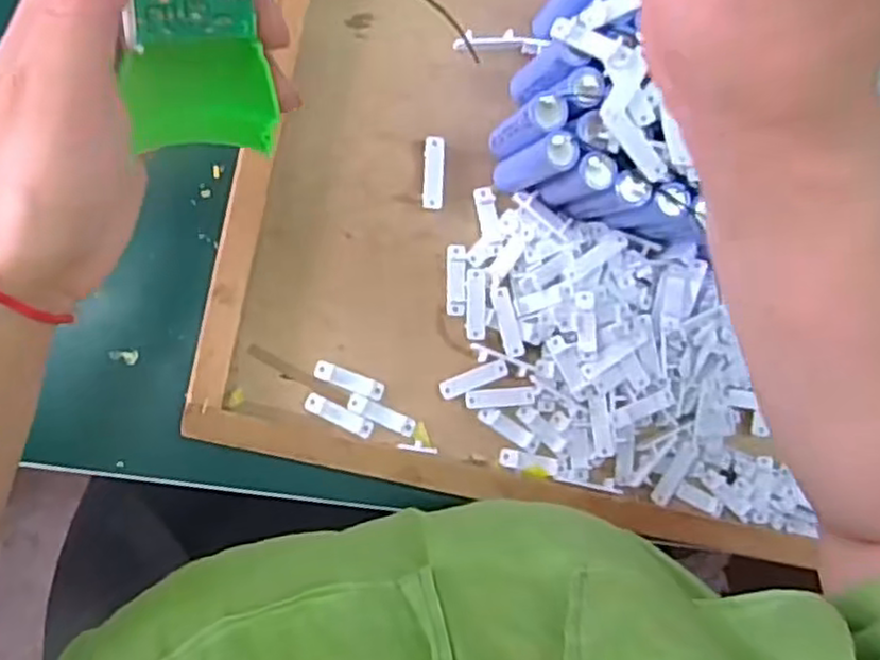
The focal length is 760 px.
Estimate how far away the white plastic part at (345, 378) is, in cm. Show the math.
Opposite edges: (314, 367), (384, 394)
True span ≈ 3.9 cm
Apparent span = √((384 - 314)² + (394 - 367)²) = 75 px
Distance from the camera = focal length · true span / apparent span = 760 · 3.9 / 75 = 39.5 cm
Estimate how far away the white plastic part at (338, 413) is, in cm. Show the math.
Opposite edges: (304, 398), (372, 434)
True span ≈ 3.9 cm
Apparent span = √((372 - 304)² + (434 - 398)²) = 77 px
Distance from the camera = focal length · true span / apparent span = 760 · 3.9 / 77 = 38.5 cm
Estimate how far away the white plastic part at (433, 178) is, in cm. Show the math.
Opposite edges: (435, 135), (432, 211)
True span ≈ 4.0 cm
Apparent span = √((435 - 432)² + (211 - 135)²) = 76 px
Distance from the camera = focal length · true span / apparent span = 760 · 4.0 / 76 = 40.0 cm
